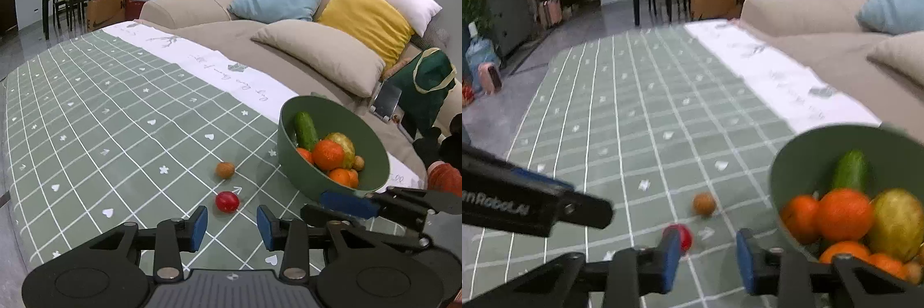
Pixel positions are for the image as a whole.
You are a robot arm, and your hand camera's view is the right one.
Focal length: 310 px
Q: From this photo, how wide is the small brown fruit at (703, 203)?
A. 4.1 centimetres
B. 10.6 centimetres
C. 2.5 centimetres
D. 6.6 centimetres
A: C.
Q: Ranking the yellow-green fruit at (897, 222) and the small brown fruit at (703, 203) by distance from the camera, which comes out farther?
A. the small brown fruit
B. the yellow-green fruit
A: A.
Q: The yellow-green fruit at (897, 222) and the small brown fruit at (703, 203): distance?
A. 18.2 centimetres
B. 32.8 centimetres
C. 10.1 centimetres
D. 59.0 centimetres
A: A.
